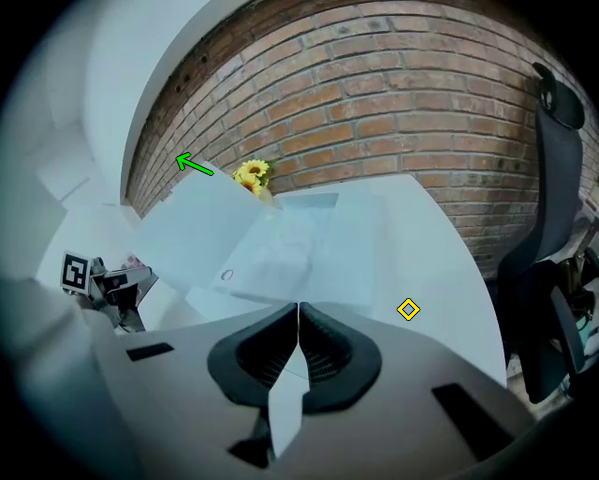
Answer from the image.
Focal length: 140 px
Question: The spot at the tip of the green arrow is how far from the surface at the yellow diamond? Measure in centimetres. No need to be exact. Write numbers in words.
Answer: One hundred three centimetres.

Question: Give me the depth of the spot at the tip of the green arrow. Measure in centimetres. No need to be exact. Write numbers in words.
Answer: Fifty-seven centimetres.

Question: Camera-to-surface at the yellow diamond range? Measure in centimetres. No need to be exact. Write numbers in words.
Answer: Thirteen centimetres.

